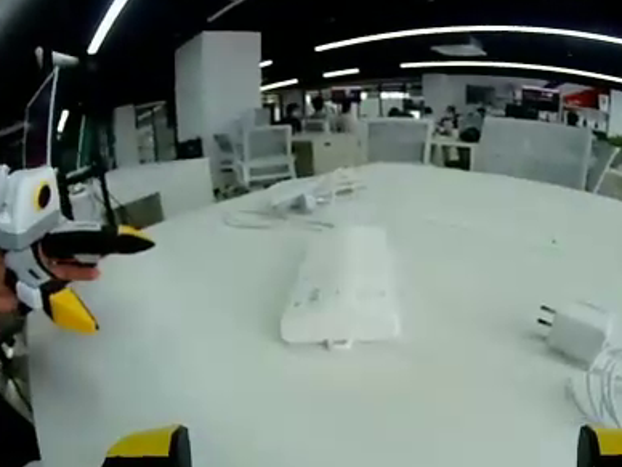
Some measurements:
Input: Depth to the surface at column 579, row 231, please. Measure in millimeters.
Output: Roughly 435 millimeters.
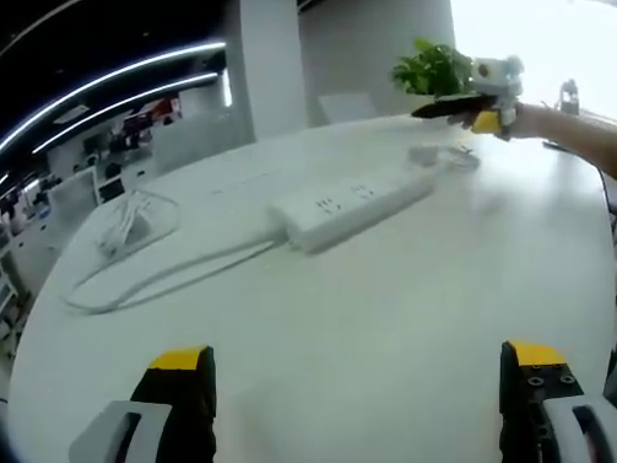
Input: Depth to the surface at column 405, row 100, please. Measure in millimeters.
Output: Roughly 2469 millimeters.
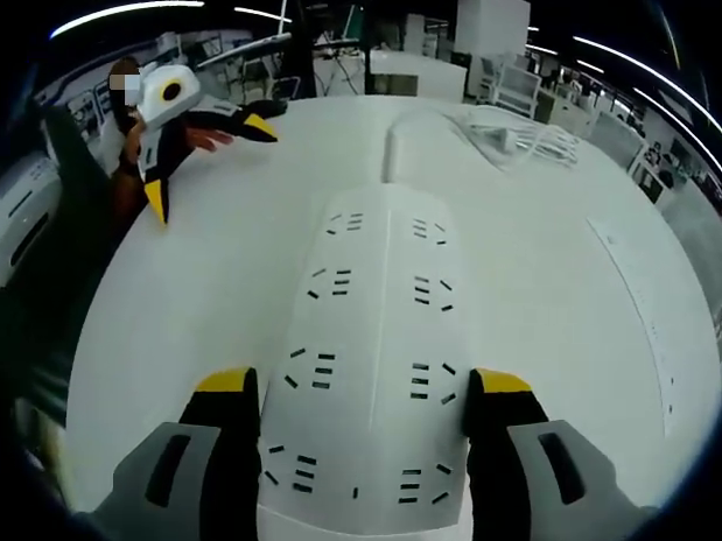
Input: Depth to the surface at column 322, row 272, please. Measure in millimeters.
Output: Roughly 128 millimeters.
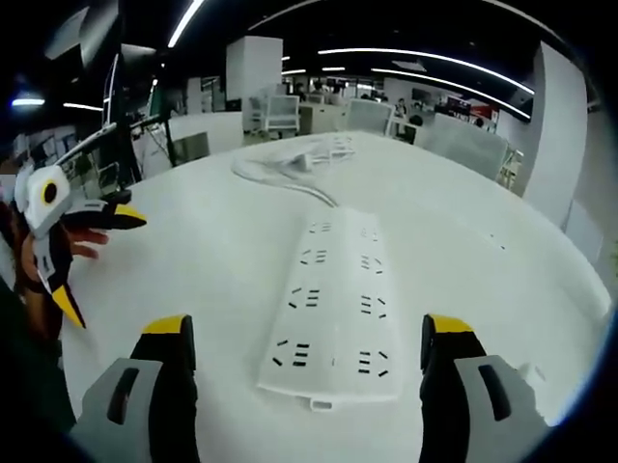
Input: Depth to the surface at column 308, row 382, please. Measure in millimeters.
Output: Roughly 97 millimeters.
